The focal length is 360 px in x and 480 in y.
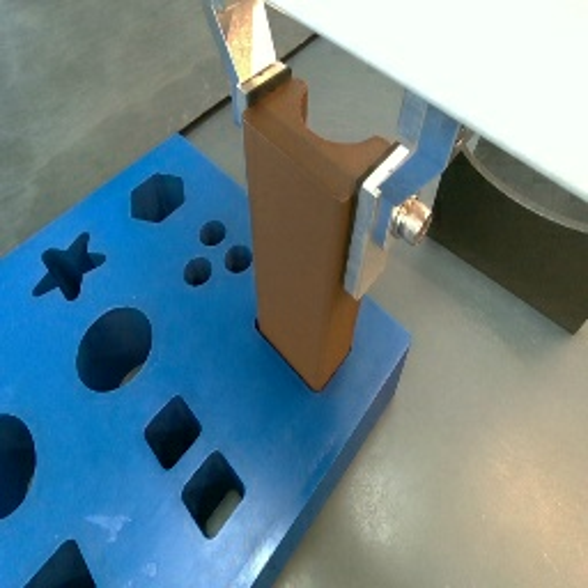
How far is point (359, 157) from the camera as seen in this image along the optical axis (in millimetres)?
117

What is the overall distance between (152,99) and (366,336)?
29.5 cm

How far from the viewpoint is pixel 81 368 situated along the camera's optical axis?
0.681 feet

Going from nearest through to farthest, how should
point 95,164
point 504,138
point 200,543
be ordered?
point 504,138 < point 200,543 < point 95,164

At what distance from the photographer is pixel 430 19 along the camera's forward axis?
0.069 meters

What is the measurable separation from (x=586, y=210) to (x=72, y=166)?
44.5cm

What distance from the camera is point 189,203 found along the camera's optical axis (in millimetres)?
263

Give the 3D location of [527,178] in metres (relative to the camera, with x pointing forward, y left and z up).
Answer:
(0.311, -0.210, 0.078)

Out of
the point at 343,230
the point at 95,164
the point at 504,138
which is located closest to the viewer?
the point at 504,138

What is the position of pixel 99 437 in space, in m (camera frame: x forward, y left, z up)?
(0.182, 0.095, -0.054)

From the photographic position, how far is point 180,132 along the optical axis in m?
0.392

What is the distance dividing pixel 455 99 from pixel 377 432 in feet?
0.608

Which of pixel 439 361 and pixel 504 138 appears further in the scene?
pixel 439 361

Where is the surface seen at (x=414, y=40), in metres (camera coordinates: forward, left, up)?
(0.073, -0.026, 0.040)

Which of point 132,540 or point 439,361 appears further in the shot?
point 439,361

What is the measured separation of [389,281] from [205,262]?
14.3 centimetres

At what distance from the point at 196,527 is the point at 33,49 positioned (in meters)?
0.335

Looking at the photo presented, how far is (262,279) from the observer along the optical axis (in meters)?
0.173

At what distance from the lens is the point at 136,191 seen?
278 millimetres

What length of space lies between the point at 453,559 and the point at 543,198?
0.793 ft

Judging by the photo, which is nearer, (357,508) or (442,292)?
(357,508)

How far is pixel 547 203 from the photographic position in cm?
30.5

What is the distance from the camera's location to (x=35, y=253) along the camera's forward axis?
243 mm
